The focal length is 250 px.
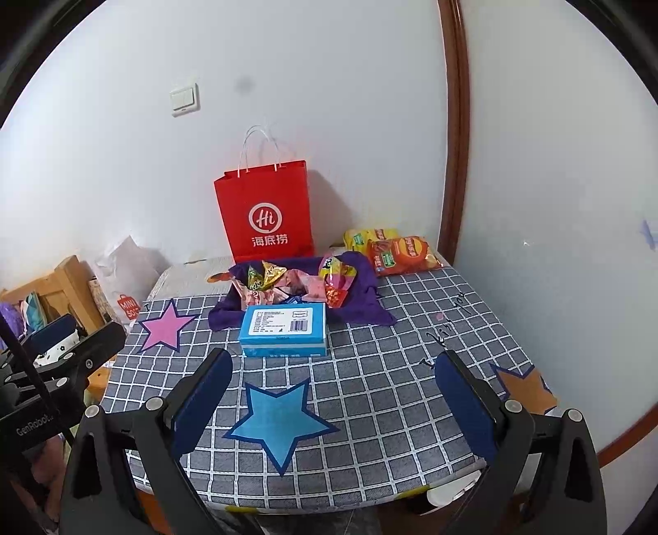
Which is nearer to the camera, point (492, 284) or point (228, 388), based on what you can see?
point (228, 388)

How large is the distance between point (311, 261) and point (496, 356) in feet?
1.638

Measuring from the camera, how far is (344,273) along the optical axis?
23.91 inches

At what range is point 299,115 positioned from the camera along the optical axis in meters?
0.579

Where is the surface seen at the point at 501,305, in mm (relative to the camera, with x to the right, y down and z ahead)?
(493, 73, 627)

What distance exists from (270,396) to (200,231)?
0.580 meters

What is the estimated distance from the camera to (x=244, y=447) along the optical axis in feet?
0.980

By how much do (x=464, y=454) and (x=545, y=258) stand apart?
0.465 m

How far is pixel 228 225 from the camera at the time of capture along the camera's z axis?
607 mm

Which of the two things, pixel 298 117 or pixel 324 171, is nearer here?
pixel 298 117

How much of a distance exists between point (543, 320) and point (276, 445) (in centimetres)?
63.5

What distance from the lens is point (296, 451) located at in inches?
11.85

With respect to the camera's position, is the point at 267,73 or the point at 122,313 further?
the point at 122,313

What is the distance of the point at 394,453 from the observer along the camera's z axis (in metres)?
0.292

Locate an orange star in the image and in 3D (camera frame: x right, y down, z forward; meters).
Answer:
[524, 389], at (0.350, 0.200, 0.335)

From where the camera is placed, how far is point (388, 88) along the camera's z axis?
0.561 m

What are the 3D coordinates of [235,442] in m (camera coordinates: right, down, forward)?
(-0.148, 0.244, 0.304)

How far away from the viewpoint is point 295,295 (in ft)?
1.904
